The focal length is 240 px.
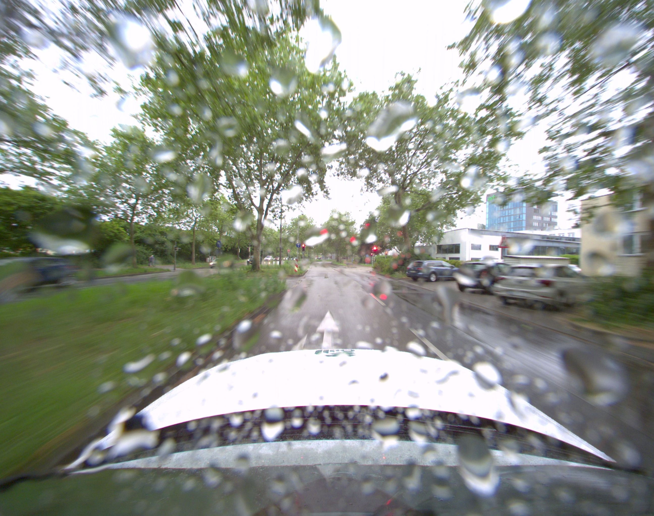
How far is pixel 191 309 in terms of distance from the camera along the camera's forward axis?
16.6ft

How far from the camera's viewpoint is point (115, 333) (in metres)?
4.17

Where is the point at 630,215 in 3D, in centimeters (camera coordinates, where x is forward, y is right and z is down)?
(1564, 1913, -260)

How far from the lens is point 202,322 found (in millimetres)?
4713

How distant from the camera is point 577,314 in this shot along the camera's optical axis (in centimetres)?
660

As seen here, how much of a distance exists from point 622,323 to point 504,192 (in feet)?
26.9

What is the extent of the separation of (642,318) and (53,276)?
22.7 metres

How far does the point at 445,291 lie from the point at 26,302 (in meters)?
14.5

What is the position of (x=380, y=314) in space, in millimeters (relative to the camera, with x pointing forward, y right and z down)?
(6619, 1309, 1550)

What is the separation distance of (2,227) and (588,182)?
37.1 meters

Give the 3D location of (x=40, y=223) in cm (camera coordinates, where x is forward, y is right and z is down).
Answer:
(2167, -2577, -286)

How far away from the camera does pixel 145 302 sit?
579 cm

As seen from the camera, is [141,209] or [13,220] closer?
[13,220]

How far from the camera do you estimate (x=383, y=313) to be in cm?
673

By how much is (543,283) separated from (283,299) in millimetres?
8779

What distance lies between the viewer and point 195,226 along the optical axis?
1444 inches

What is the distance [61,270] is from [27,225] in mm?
11350

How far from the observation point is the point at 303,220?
210 ft

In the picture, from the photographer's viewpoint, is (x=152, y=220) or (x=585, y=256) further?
(x=152, y=220)

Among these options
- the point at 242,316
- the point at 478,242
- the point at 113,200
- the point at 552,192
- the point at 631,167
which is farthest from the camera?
the point at 478,242

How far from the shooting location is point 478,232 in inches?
2332

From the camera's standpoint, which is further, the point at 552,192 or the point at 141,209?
the point at 141,209

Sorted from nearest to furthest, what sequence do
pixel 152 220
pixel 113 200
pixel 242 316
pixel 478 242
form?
1. pixel 242 316
2. pixel 113 200
3. pixel 152 220
4. pixel 478 242
